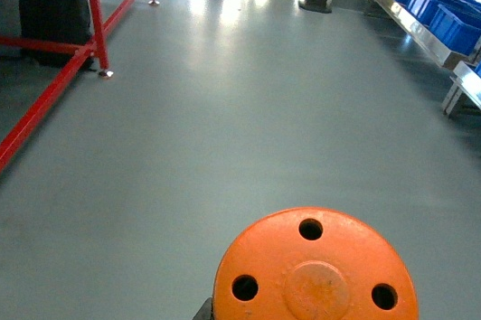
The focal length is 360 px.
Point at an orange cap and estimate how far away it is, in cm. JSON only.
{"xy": [317, 318], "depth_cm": 7.0}
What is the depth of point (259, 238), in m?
0.077
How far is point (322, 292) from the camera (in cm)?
7.1
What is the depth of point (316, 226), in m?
0.079
